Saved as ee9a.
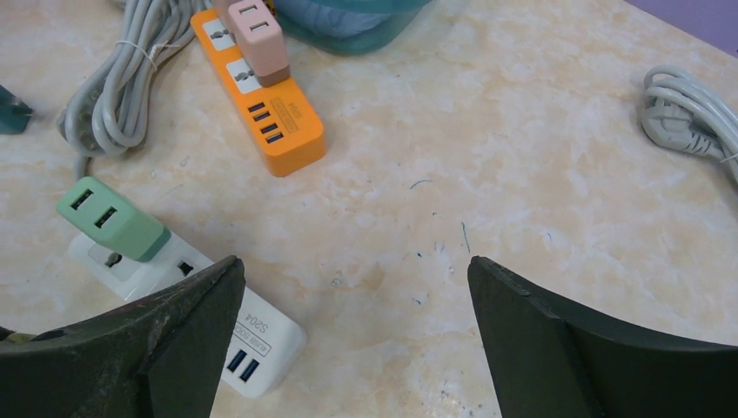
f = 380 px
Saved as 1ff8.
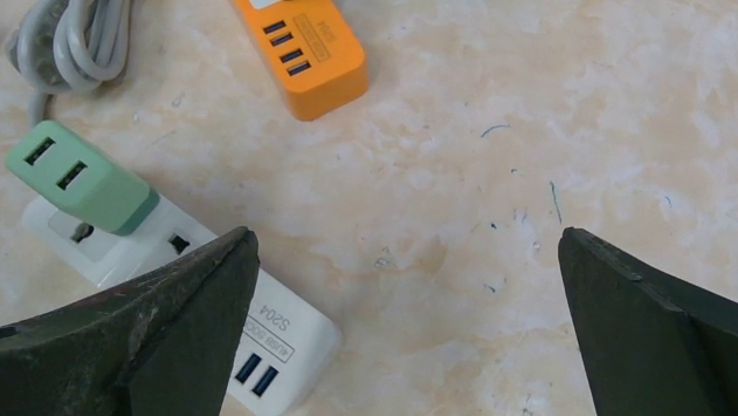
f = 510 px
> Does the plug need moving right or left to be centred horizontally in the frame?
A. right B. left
A
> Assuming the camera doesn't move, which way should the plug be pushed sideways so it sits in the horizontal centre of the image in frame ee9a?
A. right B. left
A
